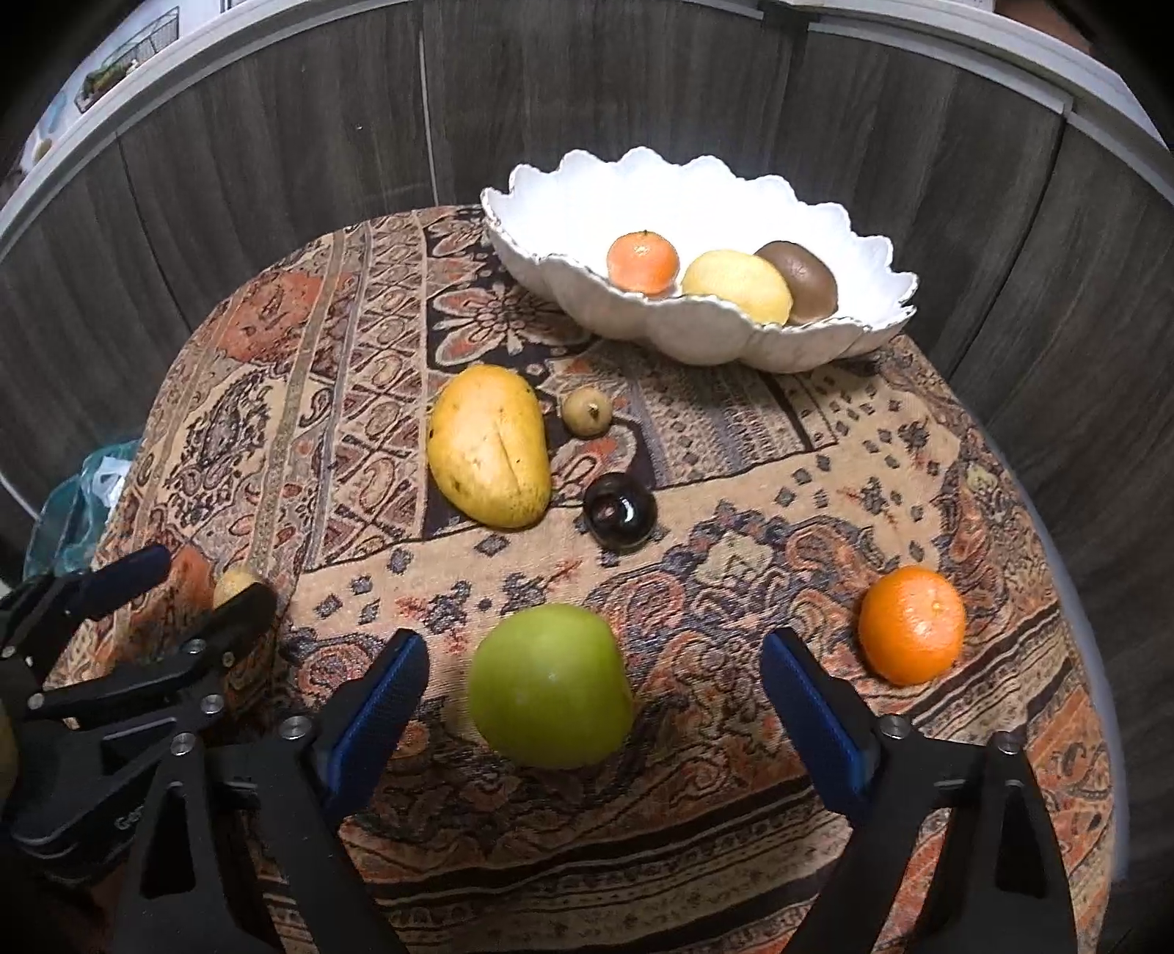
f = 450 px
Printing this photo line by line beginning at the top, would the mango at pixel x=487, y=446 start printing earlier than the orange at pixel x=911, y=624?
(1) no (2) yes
2
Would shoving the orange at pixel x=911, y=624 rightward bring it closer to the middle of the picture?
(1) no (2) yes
1
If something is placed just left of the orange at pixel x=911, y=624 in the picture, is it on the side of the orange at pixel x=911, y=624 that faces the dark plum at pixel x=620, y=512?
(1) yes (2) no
1
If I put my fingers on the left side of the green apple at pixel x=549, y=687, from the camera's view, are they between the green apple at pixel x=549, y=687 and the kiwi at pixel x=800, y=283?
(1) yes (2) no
2
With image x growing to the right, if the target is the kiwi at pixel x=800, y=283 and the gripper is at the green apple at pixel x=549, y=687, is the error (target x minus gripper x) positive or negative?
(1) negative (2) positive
2
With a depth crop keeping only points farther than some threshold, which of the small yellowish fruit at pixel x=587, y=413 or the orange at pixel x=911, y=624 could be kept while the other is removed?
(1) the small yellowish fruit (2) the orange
1
